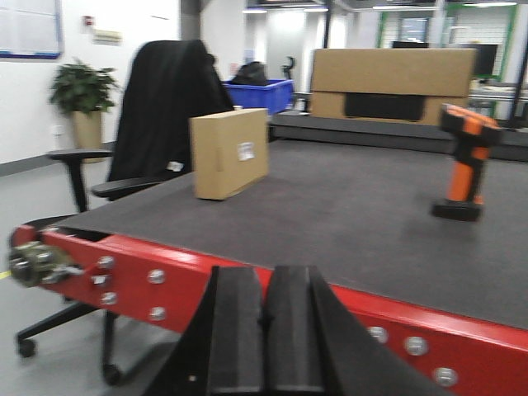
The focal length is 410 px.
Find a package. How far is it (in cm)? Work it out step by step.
Position in the image: (229, 153)
Edge pixels: (229, 111), (229, 196)
Size in the image = 196 - 111 = 85 px
Physical size ~ 16.1 cm
Depth = focal length * physical size / size in the image = 410 * 16.1 / 85 = 77.7 cm
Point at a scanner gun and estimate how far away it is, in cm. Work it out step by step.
Position in the image: (464, 162)
Edge pixels: (460, 220), (472, 111)
Size in the image = sqrt((472 - 460)**2 + (220 - 111)**2) = 110 px
Physical size ~ 17.7 cm
Depth = focal length * physical size / size in the image = 410 * 17.7 / 110 = 66.0 cm
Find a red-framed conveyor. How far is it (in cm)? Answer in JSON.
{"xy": [257, 235], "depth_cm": 60.5}
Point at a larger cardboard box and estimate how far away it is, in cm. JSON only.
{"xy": [392, 82], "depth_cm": 132.5}
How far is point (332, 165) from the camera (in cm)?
102.4
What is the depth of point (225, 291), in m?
0.105
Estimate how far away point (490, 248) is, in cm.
57.8
